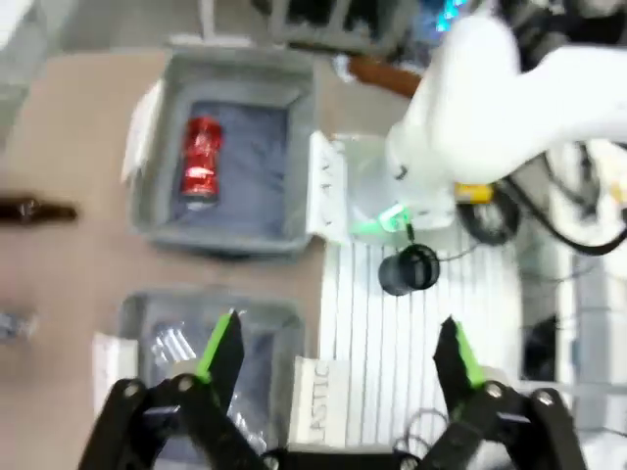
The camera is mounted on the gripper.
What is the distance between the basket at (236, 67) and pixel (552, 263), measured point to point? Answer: 73.2cm
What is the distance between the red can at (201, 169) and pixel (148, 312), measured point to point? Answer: 20.3cm
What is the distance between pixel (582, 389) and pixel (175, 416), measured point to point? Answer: 82.5cm
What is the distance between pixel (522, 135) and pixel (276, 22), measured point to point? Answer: 157.6cm
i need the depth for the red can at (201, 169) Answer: 46.5cm
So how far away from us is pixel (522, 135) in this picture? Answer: 32.5cm
